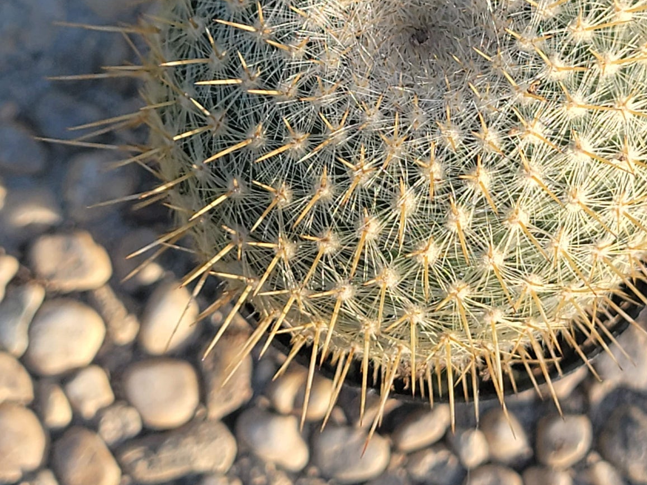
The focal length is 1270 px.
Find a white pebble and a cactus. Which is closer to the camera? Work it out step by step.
White pebble: pixel (70, 262), depth ≈ 24.4 cm
Cactus: pixel (428, 94), depth ≈ 18.2 cm
Depths: 18.2 < 24.4
Closer: cactus
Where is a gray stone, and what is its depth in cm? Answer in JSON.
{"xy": [179, 453], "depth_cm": 23.8}
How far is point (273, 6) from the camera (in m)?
0.188
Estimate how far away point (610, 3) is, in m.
0.188
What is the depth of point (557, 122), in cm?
18.3
